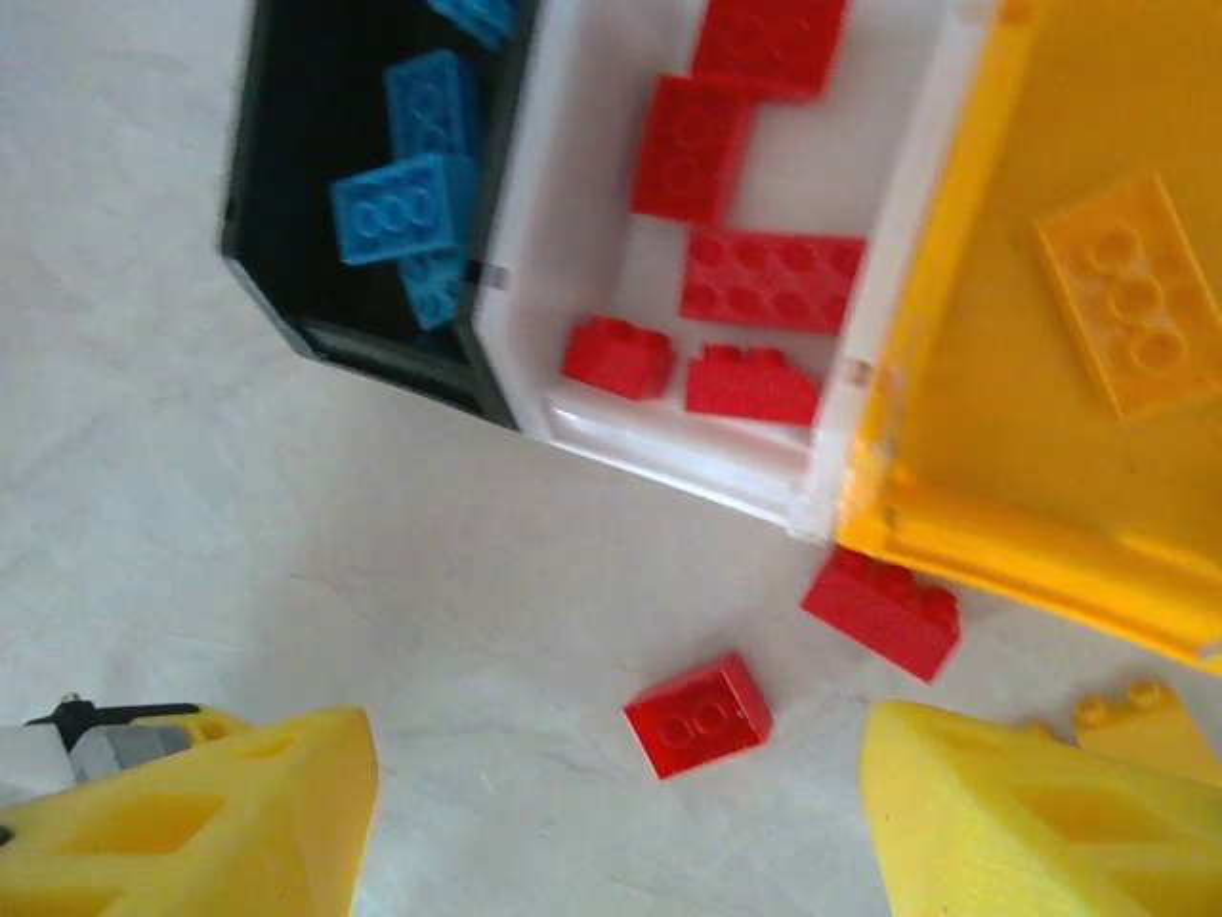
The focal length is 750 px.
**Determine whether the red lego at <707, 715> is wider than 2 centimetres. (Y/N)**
Y

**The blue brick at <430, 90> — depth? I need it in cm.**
About 29.9 centimetres from the camera.

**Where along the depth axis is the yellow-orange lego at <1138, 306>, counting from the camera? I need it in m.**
The yellow-orange lego at <1138, 306> sits about 0.215 metres away.

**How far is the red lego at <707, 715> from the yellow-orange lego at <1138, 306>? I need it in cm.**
roughly 19.5 centimetres

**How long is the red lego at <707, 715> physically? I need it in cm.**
My estimate is 5.1 centimetres.

